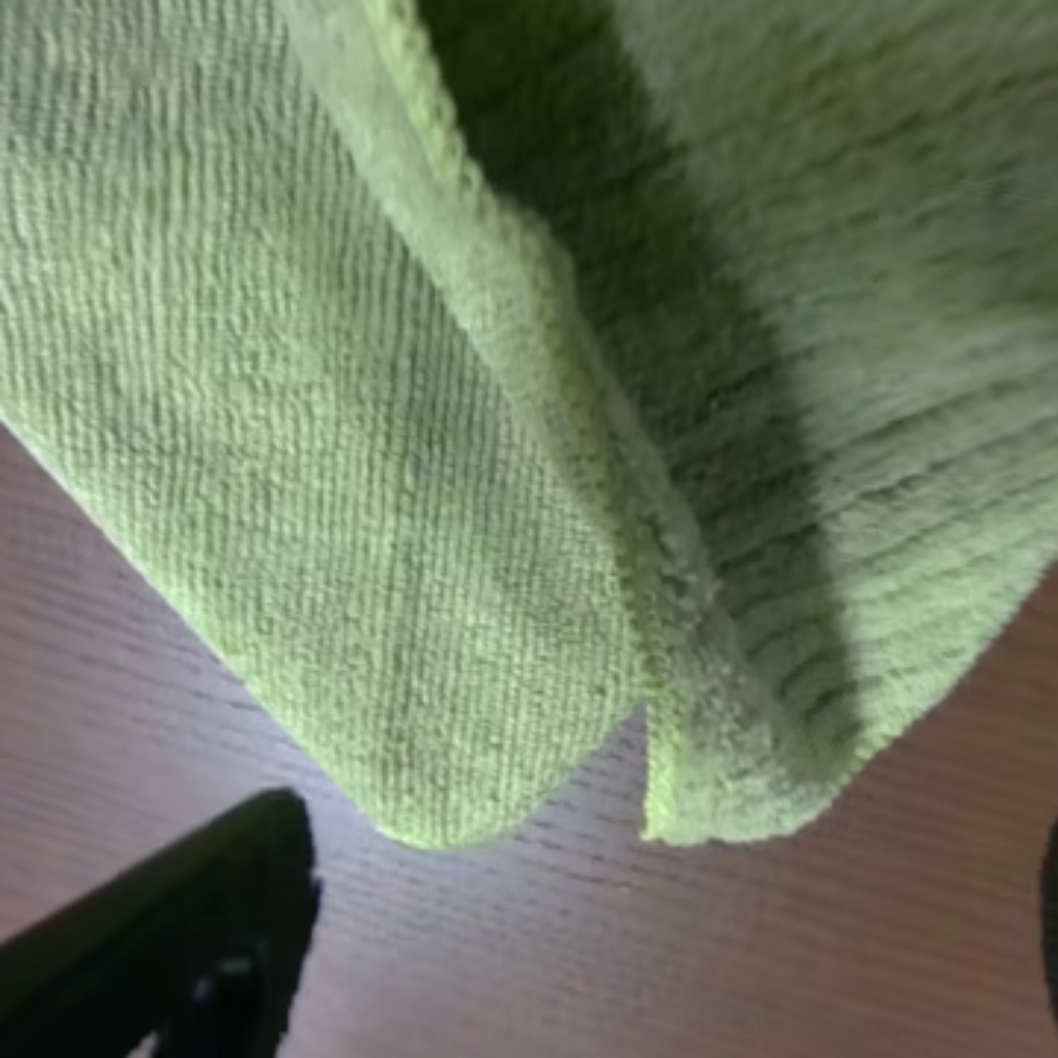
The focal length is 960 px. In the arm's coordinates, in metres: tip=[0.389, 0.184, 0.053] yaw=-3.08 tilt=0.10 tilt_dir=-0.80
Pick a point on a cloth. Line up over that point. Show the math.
Cloth: at (712, 351)
Where the gripper would land: (700, 602)
Offset right in the picture: about 0.002 m
Offset up in the picture: about 0.044 m
Picture right, in the arm's axes = (cos(yaw), sin(yaw)) = (cos(-3.08), sin(-3.08)) = (-0.998, -0.062)
Picture up, in the arm's axes = (-sin(yaw), cos(yaw)) = (0.062, -0.998)
Move = offset right * picture right + offset up * picture up = 0.002 * (-0.998, -0.062) + 0.044 * (0.062, -0.998) = (0.001, -0.044) m
Goal = tip + move = (0.389, 0.184) + (0.001, -0.044) = (0.390, 0.140) m
Length of the move = sqrt(0.001^2 + (-0.044)^2) = 0.044 m
Already lined up (within 0.02 m)? 0.044 >= 0.02, so no
